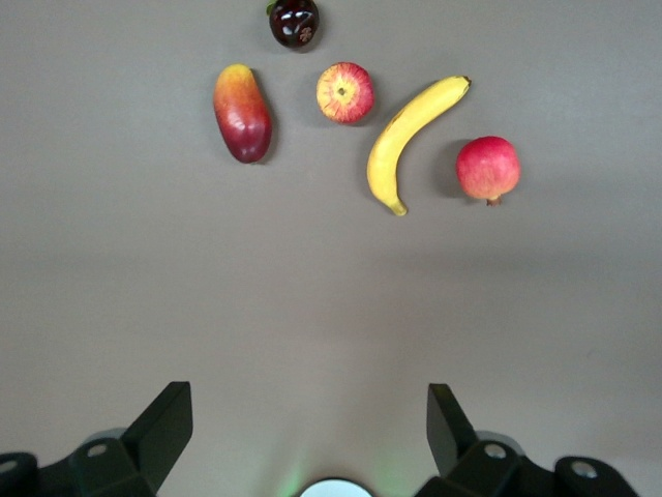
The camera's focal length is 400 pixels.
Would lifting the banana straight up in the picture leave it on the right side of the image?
yes

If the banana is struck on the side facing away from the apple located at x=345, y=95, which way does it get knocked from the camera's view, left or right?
left

